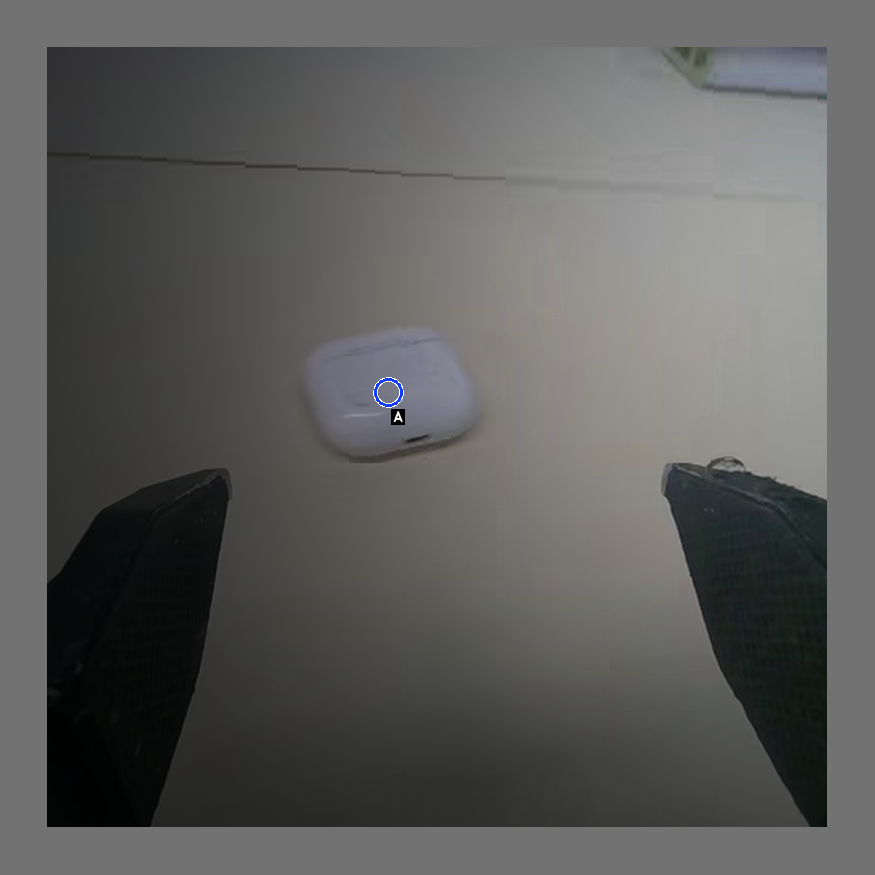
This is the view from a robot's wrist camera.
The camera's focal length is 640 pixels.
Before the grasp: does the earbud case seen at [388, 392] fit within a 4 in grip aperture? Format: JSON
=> {"value": true}
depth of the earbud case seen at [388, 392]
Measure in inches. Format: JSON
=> {"value_in": 8.2}
